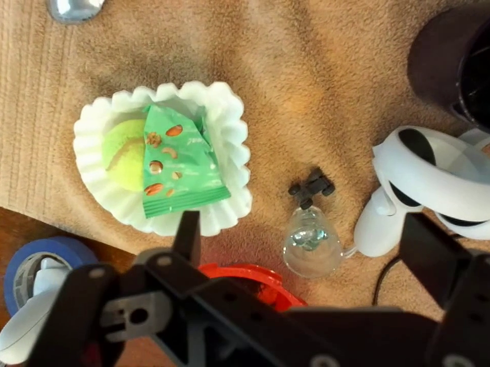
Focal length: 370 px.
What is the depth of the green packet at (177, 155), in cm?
31.6
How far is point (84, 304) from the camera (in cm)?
9.4
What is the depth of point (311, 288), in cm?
40.1
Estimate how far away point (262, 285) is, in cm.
37.5
